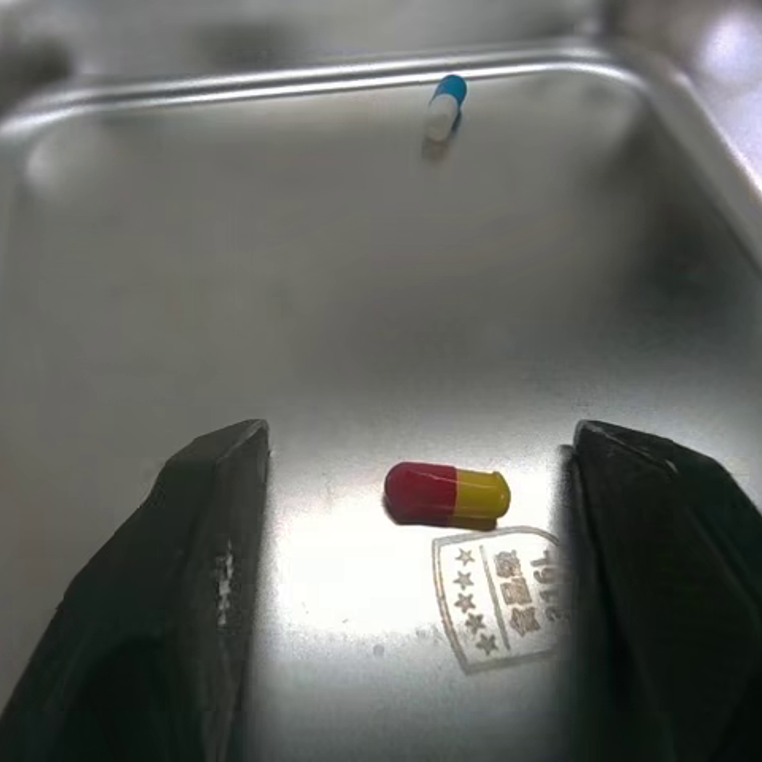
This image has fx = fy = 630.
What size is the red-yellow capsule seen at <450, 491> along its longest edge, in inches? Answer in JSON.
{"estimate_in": 0.8}
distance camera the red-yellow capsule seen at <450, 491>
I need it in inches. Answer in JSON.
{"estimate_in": 3.8}
